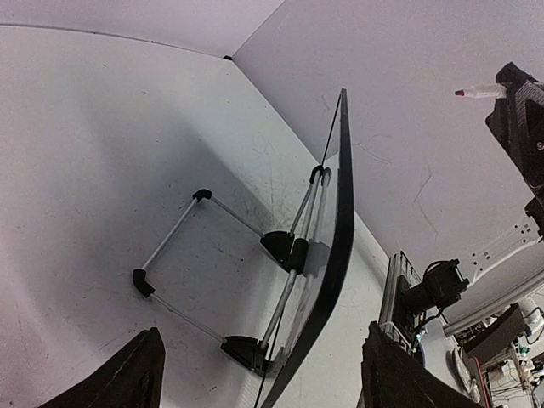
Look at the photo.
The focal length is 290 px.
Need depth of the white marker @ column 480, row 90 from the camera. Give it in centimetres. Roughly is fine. 14 cm
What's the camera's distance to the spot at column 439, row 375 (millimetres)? 513 mm
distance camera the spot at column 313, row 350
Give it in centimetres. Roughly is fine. 32 cm
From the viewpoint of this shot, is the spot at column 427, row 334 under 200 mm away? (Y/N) N
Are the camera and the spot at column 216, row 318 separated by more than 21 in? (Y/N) N
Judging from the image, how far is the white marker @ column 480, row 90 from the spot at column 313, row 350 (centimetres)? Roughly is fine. 32 cm
